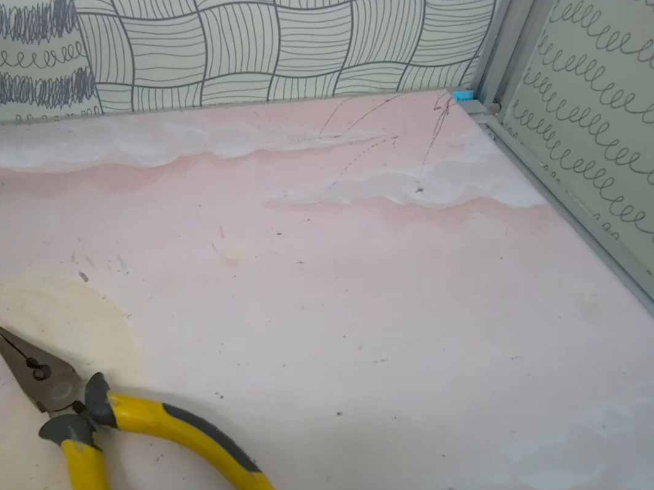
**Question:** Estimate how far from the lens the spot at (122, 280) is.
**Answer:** 0.224 m

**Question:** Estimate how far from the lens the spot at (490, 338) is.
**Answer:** 0.231 m

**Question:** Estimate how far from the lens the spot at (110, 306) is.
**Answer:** 0.210 m

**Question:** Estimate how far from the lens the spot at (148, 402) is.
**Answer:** 0.163 m

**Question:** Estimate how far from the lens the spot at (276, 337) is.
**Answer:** 0.212 m

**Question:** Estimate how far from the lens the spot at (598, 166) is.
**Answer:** 0.390 m

